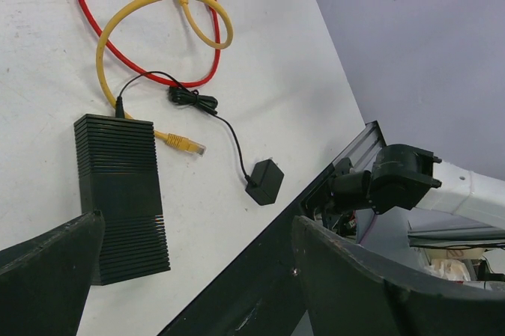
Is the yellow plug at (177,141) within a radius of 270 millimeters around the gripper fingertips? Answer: yes
